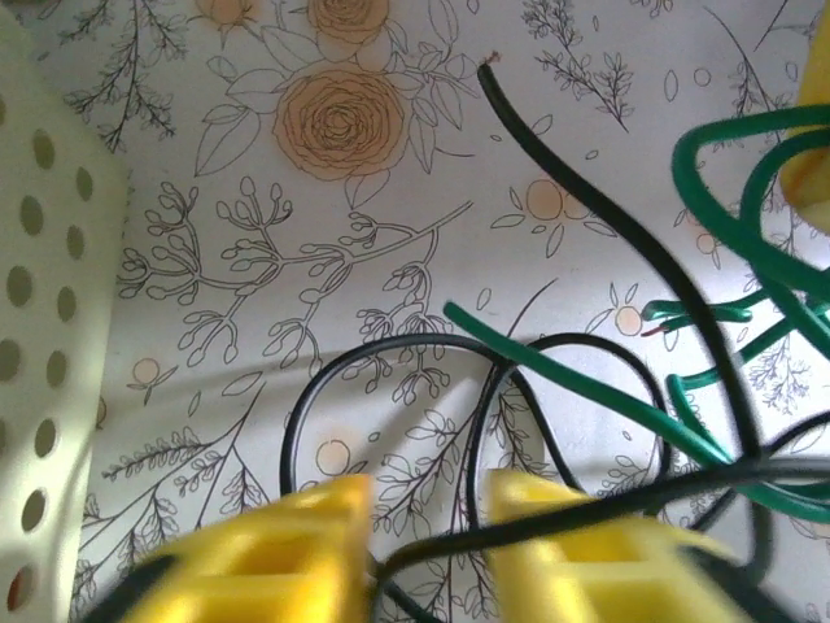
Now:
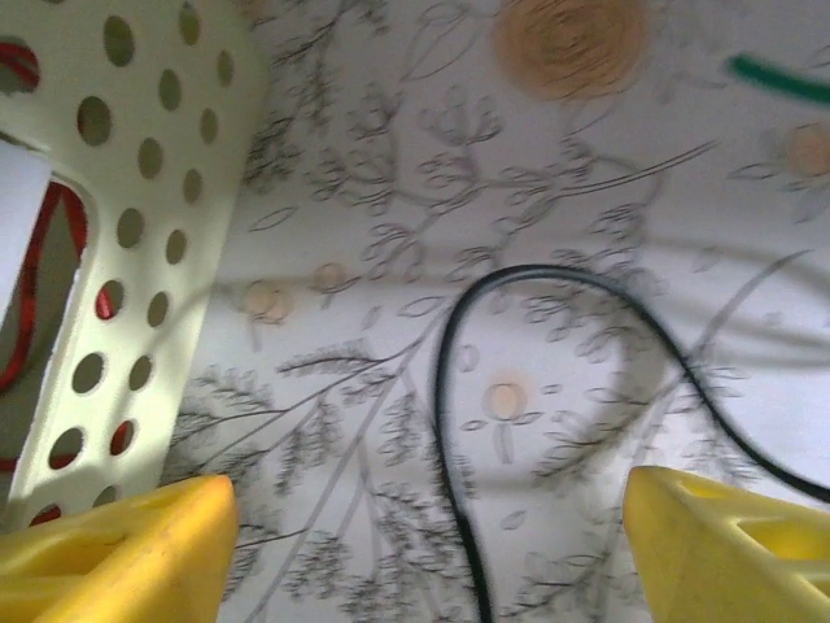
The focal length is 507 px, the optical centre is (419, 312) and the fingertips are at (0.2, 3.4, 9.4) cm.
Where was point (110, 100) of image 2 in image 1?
out of view
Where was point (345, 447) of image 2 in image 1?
[186, 537]
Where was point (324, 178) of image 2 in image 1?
[130, 276]
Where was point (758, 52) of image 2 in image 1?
[495, 126]
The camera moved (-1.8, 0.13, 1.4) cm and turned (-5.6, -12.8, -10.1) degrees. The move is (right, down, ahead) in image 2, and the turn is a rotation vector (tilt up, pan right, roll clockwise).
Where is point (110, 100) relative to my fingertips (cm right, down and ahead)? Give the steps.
In image 1: out of view, so can't triangulate
Depth by eye ≈ 8.6 cm
Right of the camera = (x - centre x) · depth / focal length = (110 - 419) · 8.6 / 507 = -5.2 cm
Down from the camera = (y - centre y) · depth / focal length = (100 - 312) · 8.6 / 507 = -3.6 cm
Offset = (right, down, depth) - fingertips = (-5.2, -3.6, 8.6) - (0.2, 3.4, 9.4) = (-5.4, -7.0, -0.8) cm
Between the fingers? no
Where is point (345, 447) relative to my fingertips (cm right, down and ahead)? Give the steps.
In image 1: (186, 537)
Lens distortion: small
With the camera's turn undone = (186, 537) rotated by (5.6, 12.8, 10.1) degrees = (290, 436)
Disparity in x = 290 - 345 = -55 px
Pixels from centre = 290 - 419 = -129 px
Depth = (focal length · move right - pixels from centre · move ahead) / disparity = (507 · (-1.8) - (-129) · 1.4) / (-55) = (-912.6 - (-180.6)) / (-55) = -732 / (-55) = 13.3 cm
Right of the camera = (x - centre x) · depth / focal length = (345 - 419) · 13.3 / 507 = -1.9 cm
Down from the camera = (y - centre y) · depth / focal length = (447 - 312) · 13.3 / 507 = 3.5 cm
Offset = (right, down, depth) - fingertips = (-1.9, 3.5, 13.3) - (0.2, 3.4, 9.4) = (-2.1, 0.1, 3.9) cm
Between the fingers? no
